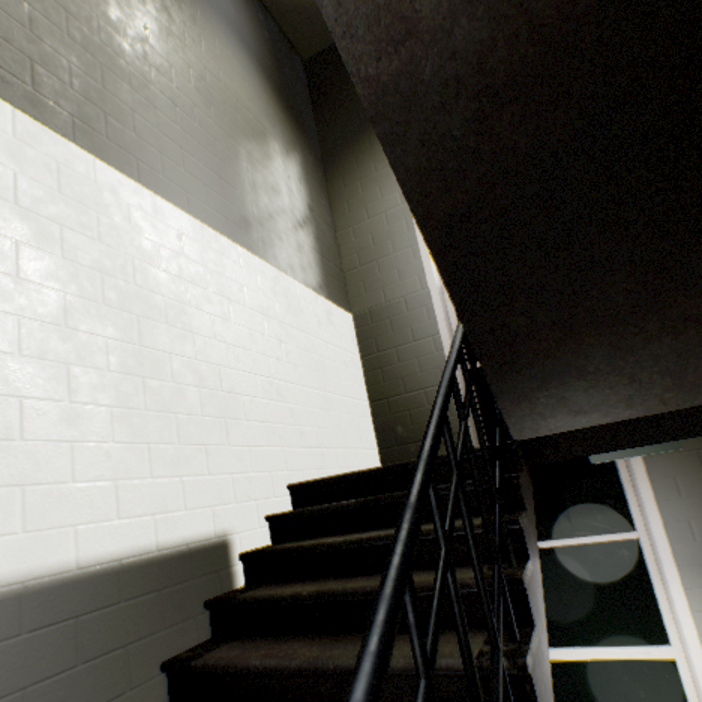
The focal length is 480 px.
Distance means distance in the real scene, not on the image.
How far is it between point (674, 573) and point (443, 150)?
3.86 metres

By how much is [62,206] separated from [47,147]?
28 centimetres

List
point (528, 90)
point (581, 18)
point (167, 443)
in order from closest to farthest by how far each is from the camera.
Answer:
1. point (581, 18)
2. point (528, 90)
3. point (167, 443)

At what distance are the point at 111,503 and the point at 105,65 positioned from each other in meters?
2.45

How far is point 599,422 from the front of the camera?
2.46 meters

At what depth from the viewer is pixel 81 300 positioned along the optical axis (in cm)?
214

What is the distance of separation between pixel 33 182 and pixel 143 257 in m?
0.61

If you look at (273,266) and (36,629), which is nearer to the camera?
(36,629)

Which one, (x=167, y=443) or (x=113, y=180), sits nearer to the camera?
(x=167, y=443)

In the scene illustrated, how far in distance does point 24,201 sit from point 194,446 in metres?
1.36

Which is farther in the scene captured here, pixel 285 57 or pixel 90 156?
pixel 285 57

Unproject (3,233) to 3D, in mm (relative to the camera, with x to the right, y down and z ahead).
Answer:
(-1403, -471, 1901)

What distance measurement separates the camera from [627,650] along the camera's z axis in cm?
385

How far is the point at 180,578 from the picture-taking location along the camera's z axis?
216 centimetres

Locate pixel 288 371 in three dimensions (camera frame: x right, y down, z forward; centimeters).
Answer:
(-49, 16, 369)

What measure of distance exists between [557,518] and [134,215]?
13.5 feet

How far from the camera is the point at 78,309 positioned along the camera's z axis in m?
2.11

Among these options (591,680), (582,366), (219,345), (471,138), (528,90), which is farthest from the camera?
(591,680)

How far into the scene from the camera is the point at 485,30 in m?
1.31

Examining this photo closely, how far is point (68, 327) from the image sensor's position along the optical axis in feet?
6.67

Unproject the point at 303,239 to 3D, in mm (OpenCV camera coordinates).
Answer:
(-469, -1062, 4702)

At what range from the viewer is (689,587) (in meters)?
3.66

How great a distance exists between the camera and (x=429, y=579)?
190 centimetres
